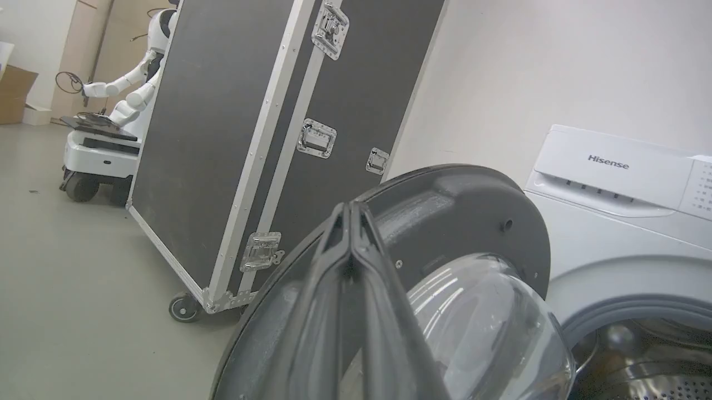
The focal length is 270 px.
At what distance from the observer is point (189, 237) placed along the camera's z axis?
0.89 metres

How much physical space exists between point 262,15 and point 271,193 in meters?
0.52

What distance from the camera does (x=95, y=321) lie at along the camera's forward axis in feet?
2.60

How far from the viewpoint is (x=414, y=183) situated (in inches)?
9.58

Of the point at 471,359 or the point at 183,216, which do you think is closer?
the point at 471,359

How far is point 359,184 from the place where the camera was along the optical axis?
3.666 ft

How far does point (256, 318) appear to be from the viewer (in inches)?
7.83

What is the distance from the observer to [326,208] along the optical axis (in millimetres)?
1022

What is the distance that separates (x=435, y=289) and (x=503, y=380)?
0.433 feet

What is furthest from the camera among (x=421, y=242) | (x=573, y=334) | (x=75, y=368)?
(x=75, y=368)

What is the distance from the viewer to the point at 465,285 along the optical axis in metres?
0.26

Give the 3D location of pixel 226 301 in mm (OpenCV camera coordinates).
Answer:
(-386, 324, 812)

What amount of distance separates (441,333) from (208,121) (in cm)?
92.6

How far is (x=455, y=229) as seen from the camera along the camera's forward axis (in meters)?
0.26

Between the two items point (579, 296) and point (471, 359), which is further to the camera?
point (579, 296)

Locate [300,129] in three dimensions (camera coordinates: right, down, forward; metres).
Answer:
(-0.163, -0.197, 0.816)

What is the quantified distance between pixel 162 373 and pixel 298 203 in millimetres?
601

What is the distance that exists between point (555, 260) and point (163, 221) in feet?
3.99

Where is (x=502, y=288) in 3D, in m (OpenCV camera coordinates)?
(0.154, 0.097, 0.279)

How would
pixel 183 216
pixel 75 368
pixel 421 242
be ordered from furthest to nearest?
pixel 183 216
pixel 75 368
pixel 421 242

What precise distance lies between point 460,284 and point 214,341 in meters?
0.92

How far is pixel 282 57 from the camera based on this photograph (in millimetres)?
706

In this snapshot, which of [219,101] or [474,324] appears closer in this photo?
[474,324]
